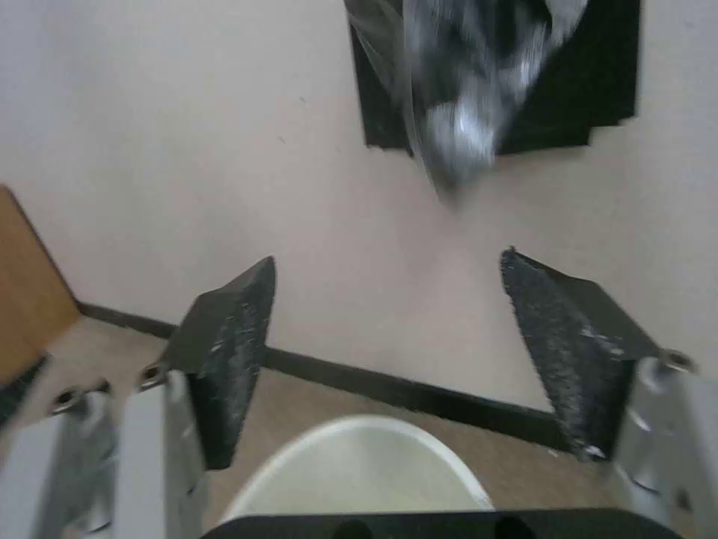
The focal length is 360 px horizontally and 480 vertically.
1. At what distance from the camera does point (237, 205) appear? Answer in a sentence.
The depth is 70.4 cm.
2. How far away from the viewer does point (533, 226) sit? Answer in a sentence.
I'd estimate 46.1 cm.
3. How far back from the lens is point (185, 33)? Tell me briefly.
Depth: 59.1 cm.
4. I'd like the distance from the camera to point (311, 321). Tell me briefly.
About 74.5 cm.
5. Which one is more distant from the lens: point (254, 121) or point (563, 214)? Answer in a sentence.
It would be point (254, 121).
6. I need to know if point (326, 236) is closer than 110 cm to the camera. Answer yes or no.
Yes.
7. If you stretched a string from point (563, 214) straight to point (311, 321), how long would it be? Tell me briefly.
Around 48.0 cm, point to point.
